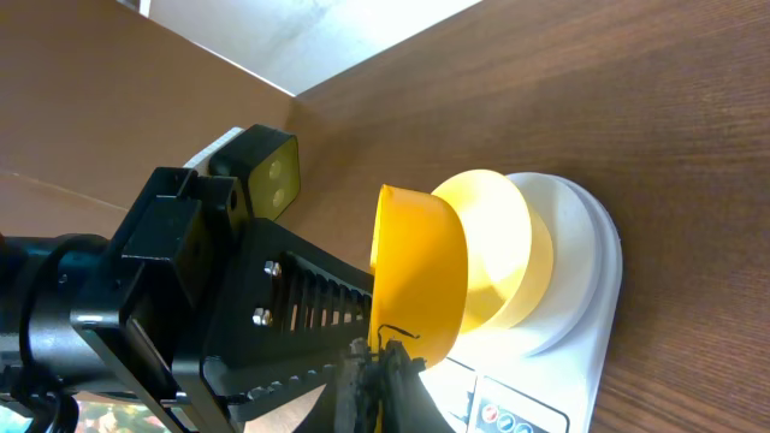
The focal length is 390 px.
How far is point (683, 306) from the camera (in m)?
0.228
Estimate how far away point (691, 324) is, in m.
0.223
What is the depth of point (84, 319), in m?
0.096
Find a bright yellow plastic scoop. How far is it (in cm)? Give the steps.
Location: (418, 245)
Edge pixels: (374, 271), (466, 283)
Size in pixels = √((466 - 374)² + (283 - 271)²) = 93 px
Real size ≈ 2.8 cm
Distance = focal length × real size / size in pixels = 390 × 2.8 / 93 = 11.7 cm
